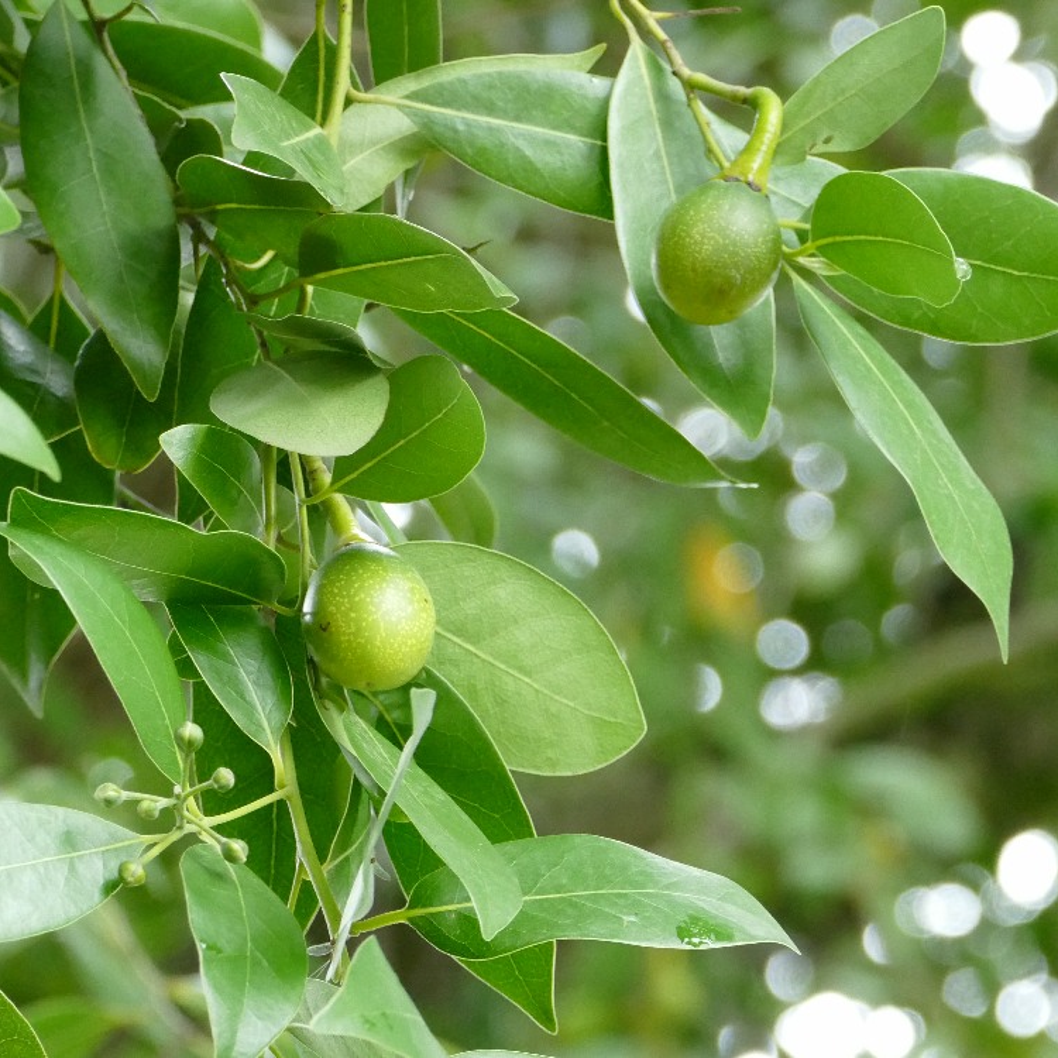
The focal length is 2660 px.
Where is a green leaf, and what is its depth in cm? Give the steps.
Position in the image: (639, 213)
Edges: (629, 47), (749, 433)
Span in pixels = √((749 − 629)² + (433 − 47)²) = 404 px
Physical span ≈ 6.4 cm
Depth = focal length × physical span ÷ span in pixels = 2660 × 6.4 ÷ 404 = 42.1 cm
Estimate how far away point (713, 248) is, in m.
0.395
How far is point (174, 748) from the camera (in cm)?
37.7
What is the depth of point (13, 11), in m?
0.487
